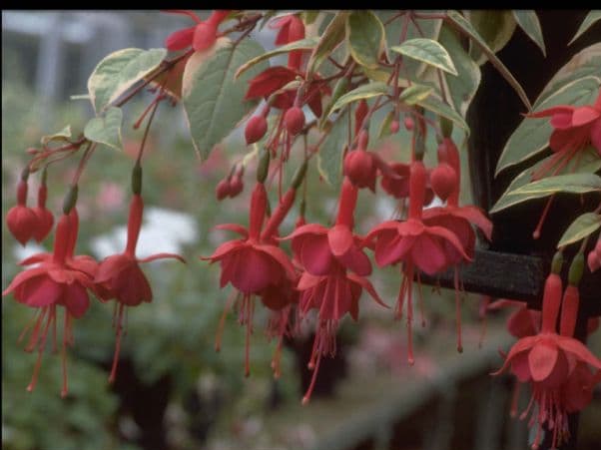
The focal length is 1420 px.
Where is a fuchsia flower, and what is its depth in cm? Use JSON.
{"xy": [331, 275], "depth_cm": 48.9}
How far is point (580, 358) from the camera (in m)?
0.477
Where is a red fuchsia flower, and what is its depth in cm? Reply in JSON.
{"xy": [456, 223], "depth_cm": 48.7}
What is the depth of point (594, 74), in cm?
51.8
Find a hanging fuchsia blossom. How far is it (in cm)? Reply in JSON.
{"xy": [413, 246], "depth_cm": 46.2}
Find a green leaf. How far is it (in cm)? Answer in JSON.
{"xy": [218, 91], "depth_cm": 50.7}
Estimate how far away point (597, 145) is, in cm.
48.1
